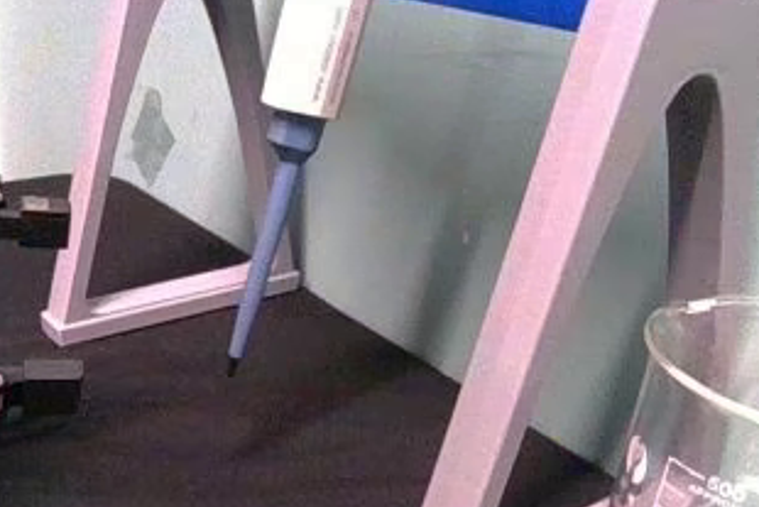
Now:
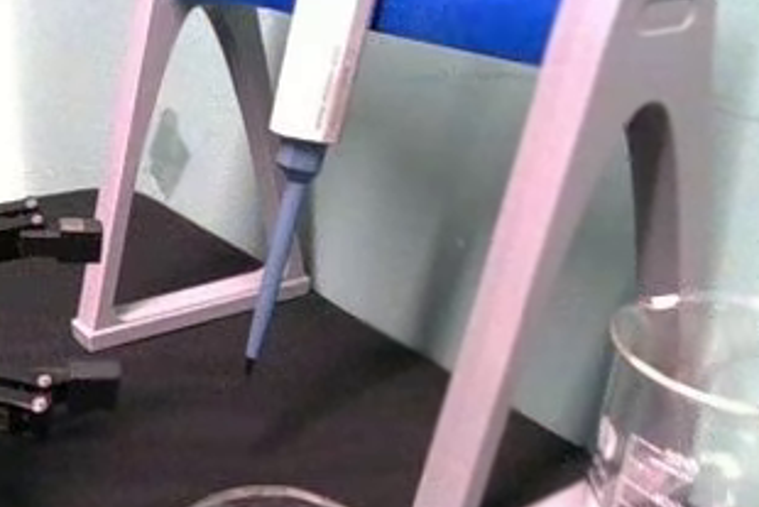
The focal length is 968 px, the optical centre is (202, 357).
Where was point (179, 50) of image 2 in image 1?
[164, 21]
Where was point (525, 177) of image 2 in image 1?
[554, 157]
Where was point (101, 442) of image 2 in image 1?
[67, 446]
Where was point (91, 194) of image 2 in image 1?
[66, 179]
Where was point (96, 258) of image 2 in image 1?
[64, 243]
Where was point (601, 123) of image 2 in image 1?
[645, 95]
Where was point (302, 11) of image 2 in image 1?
out of view
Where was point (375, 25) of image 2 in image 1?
out of view
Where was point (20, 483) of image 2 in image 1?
out of view
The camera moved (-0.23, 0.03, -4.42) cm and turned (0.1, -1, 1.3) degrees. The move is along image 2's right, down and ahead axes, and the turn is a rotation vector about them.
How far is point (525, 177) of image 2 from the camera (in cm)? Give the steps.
In image 1: (554, 157)
Lens distortion: small
Without the rotation = (554, 157) rotated by (-0.1, 1, -1.3) degrees = (568, 149)
Parallax in x = 568 - 525 = 43 px
Pixels from centre = 568 - 202 = 366 px
Depth = (focal length · move right - pixels from centre · move ahead) / parallax = (968 · (-0.23) - 366 · (-4.42)) / 43 = (-222.64 - (-1617.72)) / 43 = 1395.08 / 43 = 32.4 cm
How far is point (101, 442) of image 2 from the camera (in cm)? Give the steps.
In image 1: (67, 446)
Lens distortion: small
Without the rotation = (67, 446) rotated by (-0.1, 1, -1.3) degrees = (86, 450)
Parallax in x = 86 - 101 = -15 px
Pixels from centre = 86 - 202 = -116 px
Depth = (focal length · move right - pixels from centre · move ahead) / parallax = (968 · (-0.23) - (-116) · (-4.42)) / (-15) = (-222.64 - 512.72) / (-15) = -735.36 / (-15) = 49.0 cm
